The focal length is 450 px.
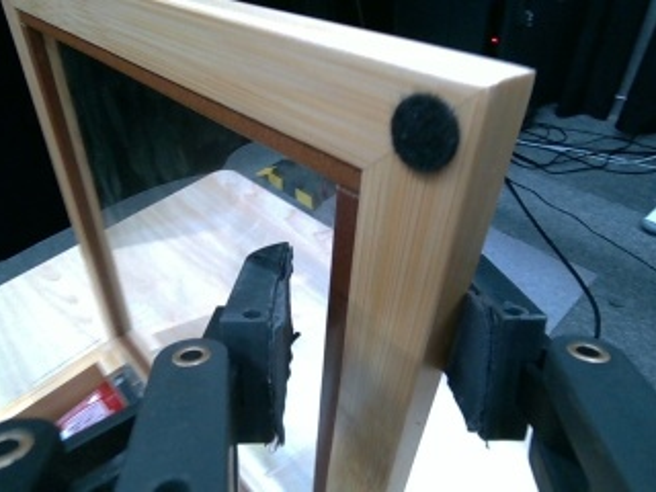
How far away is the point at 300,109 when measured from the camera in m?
0.072

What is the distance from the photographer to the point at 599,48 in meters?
1.694

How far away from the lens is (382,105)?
62 millimetres

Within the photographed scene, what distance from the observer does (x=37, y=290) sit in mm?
456

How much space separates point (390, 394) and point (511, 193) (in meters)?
1.603

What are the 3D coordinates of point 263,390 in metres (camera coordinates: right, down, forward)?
(-0.011, 0.024, 0.073)

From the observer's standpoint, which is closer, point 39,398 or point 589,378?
point 589,378

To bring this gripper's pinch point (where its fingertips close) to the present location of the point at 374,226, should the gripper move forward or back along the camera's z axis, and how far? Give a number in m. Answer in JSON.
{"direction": "back", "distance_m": 0.042}

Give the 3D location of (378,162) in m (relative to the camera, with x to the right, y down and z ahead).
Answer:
(0.007, -0.012, 0.065)

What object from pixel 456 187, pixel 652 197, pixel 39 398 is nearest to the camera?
pixel 456 187

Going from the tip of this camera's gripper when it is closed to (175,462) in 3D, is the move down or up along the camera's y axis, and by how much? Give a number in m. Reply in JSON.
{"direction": "down", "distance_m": 0.018}

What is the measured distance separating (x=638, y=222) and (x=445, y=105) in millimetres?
1646

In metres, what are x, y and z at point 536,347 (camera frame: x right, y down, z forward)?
(0.034, 0.017, 0.072)

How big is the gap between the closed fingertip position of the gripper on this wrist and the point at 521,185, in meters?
1.623

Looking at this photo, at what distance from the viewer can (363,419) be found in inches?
3.51

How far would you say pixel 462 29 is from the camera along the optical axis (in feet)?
4.307

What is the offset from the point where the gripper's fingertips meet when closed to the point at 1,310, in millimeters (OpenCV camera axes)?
(-334, 58, 326)

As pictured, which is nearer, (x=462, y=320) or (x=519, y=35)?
(x=462, y=320)

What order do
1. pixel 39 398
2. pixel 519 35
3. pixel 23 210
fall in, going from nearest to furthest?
pixel 39 398, pixel 23 210, pixel 519 35

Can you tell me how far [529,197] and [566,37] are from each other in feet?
2.272

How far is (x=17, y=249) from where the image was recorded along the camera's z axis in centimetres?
119.4

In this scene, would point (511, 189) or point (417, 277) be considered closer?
point (417, 277)

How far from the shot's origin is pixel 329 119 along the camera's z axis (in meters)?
0.069

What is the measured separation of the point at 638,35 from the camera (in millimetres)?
1615

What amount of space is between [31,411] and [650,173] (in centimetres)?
187.8

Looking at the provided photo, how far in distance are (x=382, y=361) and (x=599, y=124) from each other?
83.49 inches

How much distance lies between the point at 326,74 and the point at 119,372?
11.14 inches
